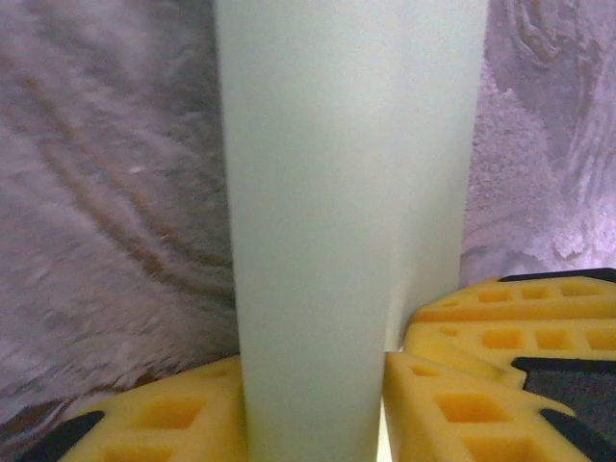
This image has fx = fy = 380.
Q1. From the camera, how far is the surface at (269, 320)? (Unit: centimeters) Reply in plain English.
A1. Along the camera's viewing axis, the surface at (269, 320) is 6.5 centimeters out.

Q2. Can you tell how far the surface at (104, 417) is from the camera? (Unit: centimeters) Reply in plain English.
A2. The surface at (104, 417) sits 6.2 centimeters from the camera.

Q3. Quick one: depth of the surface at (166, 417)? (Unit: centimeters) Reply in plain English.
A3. The distance between the lens and the surface at (166, 417) is 7.0 centimeters.

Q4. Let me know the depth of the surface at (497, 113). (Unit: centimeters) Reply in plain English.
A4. In camera coordinates, the surface at (497, 113) has a depth of 12.2 centimeters.

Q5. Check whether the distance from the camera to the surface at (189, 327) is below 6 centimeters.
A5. no

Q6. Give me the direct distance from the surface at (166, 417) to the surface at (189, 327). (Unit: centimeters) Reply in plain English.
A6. The actual distance between the surface at (166, 417) and the surface at (189, 327) is close to 1.7 centimeters.

